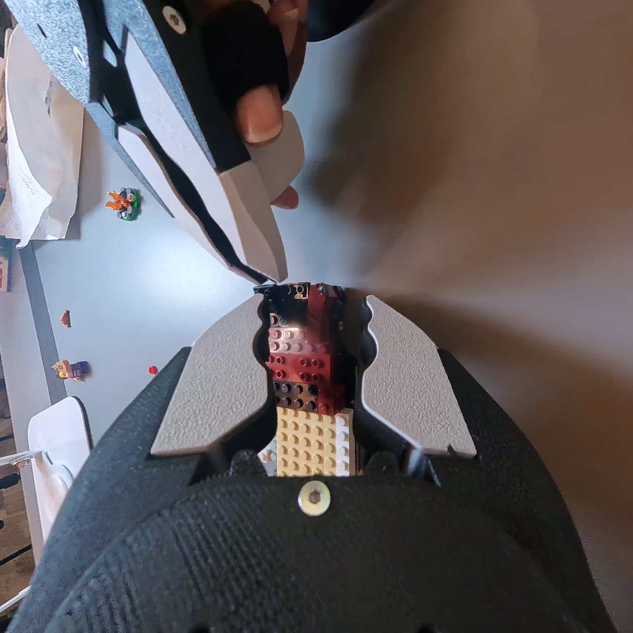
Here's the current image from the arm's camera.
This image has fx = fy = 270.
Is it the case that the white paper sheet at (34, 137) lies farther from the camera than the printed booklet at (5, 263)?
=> nope
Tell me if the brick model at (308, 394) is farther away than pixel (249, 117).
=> yep
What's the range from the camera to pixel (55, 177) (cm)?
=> 28.4 centimeters
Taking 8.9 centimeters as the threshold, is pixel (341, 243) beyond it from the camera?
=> yep
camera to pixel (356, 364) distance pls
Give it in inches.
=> 6.3 inches
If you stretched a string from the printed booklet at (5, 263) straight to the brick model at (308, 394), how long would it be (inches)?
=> 22.0 inches
